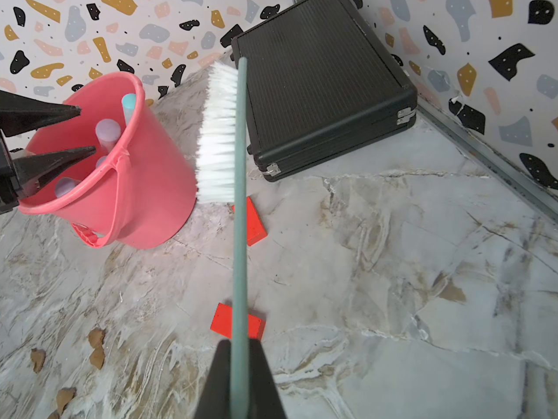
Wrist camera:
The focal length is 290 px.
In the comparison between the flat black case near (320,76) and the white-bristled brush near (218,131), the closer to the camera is the white-bristled brush.
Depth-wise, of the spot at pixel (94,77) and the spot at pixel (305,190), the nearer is the spot at pixel (305,190).
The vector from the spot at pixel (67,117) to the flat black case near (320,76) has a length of 32.0 cm.
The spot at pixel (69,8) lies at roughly 48.2 cm from the camera.
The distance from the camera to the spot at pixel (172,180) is 39.6 cm.
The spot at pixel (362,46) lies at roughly 40.5 cm from the camera.
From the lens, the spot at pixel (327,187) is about 40.0 cm away.
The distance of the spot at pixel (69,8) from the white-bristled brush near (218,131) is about 61.0 cm.
